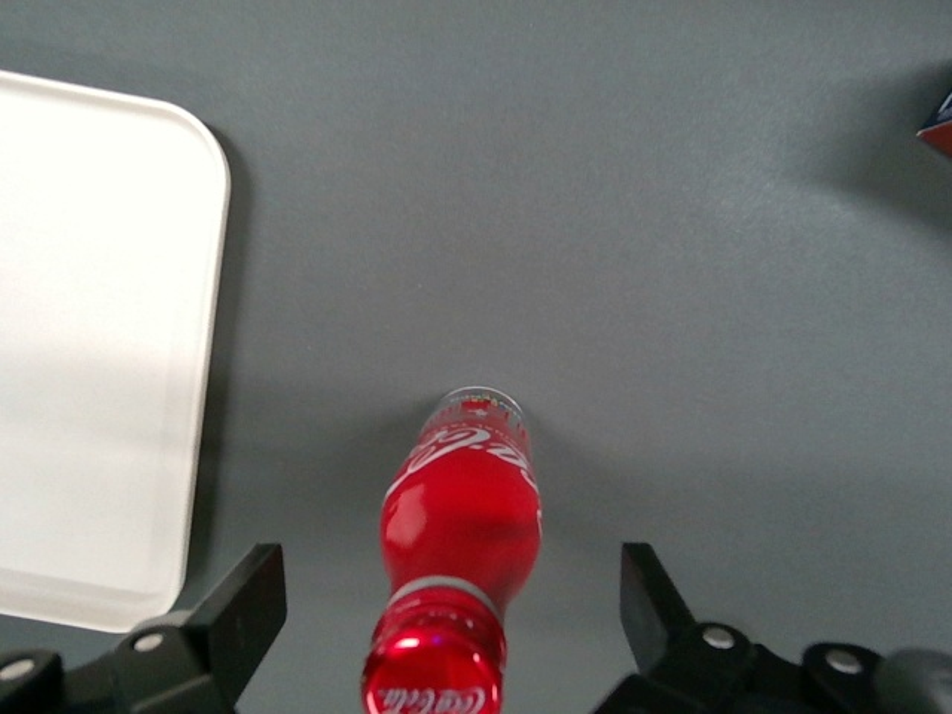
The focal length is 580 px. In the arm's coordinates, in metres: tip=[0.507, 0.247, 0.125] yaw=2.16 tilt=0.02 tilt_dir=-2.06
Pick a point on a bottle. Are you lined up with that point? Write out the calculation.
Bottle: pixel (463, 537)
Going straight down, the gripper lands at: (446, 554)
Gap right in the image ≈ 0.005 m
Gap up in the image ≈ 0.005 m
Image right, in the arm's axes = (cos(yaw), sin(yaw)) = (cos(2.16), sin(2.16)) = (-0.556, 0.831)
Image up, in the arm's axes = (-sin(yaw), cos(yaw)) = (-0.831, -0.556)
Move = gap right × image right + gap up × image up = 0.005 × (-0.556, 0.831) + 0.005 × (-0.831, -0.556) = (-0.007, 0.001) m
New position = tip + move = (0.507, 0.247) + (-0.007, 0.001) = (0.500, 0.248) m
Length of the move = √((-0.007)² + 0.001²) = 0.007 m
Lined up (within 0.02 m)? 0.007 < 0.02, so yes
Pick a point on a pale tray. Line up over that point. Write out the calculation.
Pale tray: pixel (89, 342)
Going straight down, the gripper lands at: (446, 554)
Gap right in the image ≈ -0.189 m
Gap up in the image ≈ 0.050 m
Image right, in the arm's axes = (cos(yaw), sin(yaw)) = (cos(2.16), sin(2.16)) = (-0.556, 0.831)
Image up, in the arm's axes = (-sin(yaw), cos(yaw)) = (-0.831, -0.556)
Move = gap right × image right + gap up × image up = -0.189 × (-0.556, 0.831) + 0.050 × (-0.831, -0.556) = (0.064, -0.185) m
New position = tip + move = (0.507, 0.247) + (0.064, -0.185) = (0.571, 0.062) m
Length of the move = √(0.064² + (-0.185)²) = 0.196 m
Lined up to begin with (within 0.02 m)? 0.196 ≥ 0.02, so no
